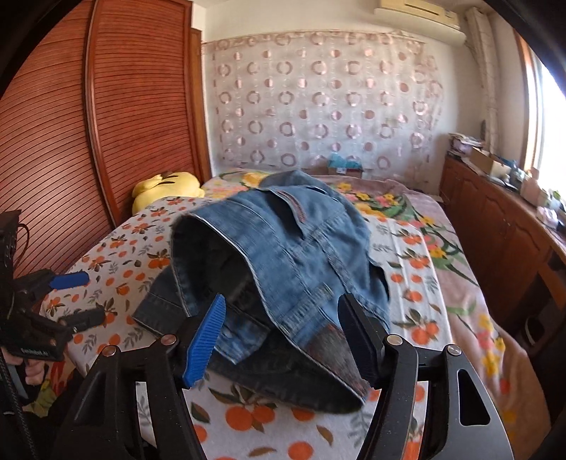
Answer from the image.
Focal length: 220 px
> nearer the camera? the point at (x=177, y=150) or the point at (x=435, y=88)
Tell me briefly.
The point at (x=177, y=150), I think.
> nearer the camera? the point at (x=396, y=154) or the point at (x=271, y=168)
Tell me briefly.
The point at (x=396, y=154), I think.
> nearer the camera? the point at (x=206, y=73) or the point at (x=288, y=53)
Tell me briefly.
The point at (x=288, y=53), I think.
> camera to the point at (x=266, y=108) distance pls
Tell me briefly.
1.90 meters or so.
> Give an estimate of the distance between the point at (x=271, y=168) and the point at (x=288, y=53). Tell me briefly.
Estimated: 1.25 meters.
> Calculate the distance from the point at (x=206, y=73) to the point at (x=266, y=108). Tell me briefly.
Estimated: 0.84 meters.
